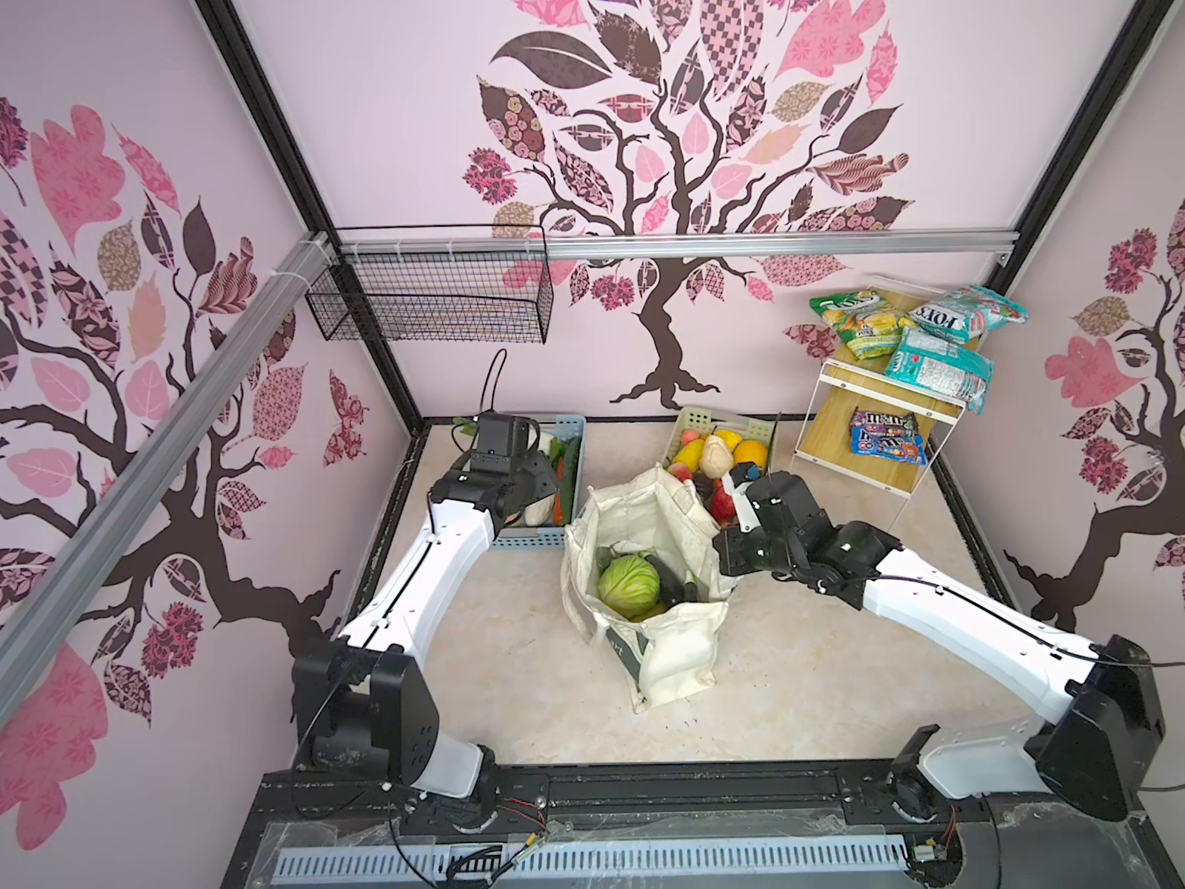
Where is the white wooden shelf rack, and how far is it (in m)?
(862, 420), 0.983 m
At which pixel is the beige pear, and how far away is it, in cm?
(716, 458), 104.9 cm
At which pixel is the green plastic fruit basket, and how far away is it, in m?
(746, 425), 1.128 m
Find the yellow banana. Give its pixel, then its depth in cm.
(689, 455), 109.6 cm
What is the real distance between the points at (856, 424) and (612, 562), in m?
0.509
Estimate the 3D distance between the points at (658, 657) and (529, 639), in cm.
27.0
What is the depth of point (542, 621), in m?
0.936
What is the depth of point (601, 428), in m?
1.233
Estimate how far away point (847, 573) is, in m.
0.546
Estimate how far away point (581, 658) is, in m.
0.889
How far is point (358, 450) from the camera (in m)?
1.046
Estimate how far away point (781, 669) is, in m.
0.879
